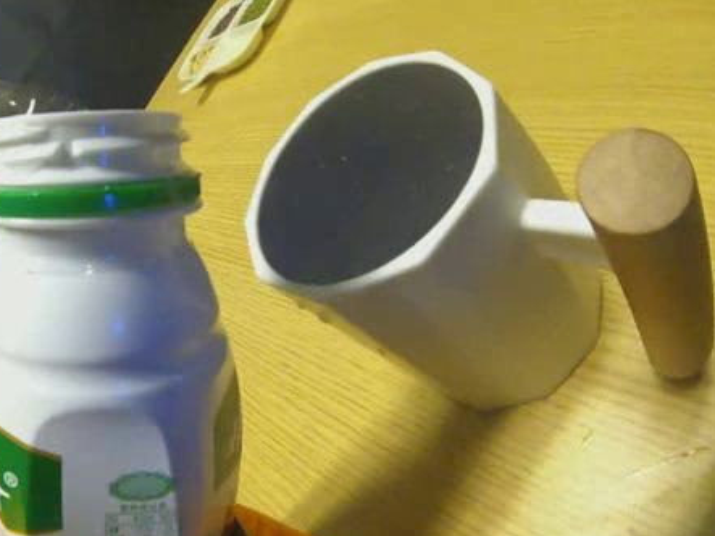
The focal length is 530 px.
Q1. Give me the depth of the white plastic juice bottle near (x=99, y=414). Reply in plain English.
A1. Looks like 7.1cm.

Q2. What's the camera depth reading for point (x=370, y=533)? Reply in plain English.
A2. The depth is 17.2cm.

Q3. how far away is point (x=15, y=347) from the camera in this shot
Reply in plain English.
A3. Somewhere near 6.8cm.

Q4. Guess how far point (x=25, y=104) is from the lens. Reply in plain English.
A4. About 36.5cm from the camera.

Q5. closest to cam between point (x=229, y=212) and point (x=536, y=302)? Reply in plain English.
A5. Should be point (x=536, y=302).

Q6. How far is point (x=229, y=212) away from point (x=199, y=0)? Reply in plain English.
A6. About 71.1cm.

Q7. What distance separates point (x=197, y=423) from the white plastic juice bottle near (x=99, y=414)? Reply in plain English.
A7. Roughly 1.8cm in a straight line.

